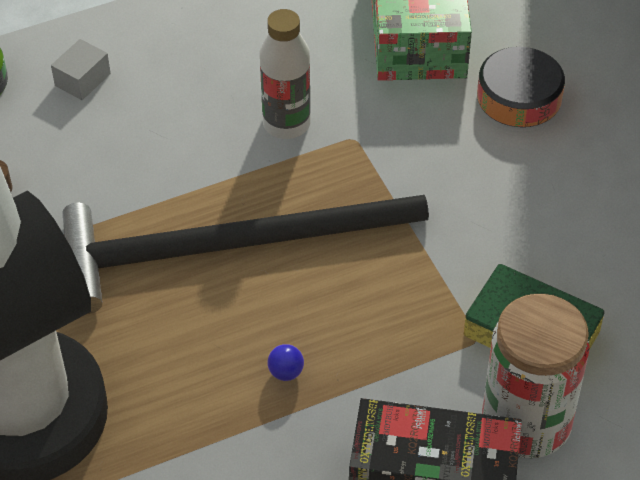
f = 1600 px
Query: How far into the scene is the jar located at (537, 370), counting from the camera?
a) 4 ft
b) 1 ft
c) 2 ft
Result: a)
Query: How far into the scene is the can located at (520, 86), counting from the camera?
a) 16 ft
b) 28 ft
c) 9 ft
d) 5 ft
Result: d)
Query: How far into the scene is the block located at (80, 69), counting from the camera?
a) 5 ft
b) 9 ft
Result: a)
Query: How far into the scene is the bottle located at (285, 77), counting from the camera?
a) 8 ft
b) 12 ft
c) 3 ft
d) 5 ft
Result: d)
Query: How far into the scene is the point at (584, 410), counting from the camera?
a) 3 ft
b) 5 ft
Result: b)
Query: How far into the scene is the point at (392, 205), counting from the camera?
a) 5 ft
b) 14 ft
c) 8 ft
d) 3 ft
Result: a)
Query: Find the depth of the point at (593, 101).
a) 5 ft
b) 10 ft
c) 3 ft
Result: a)
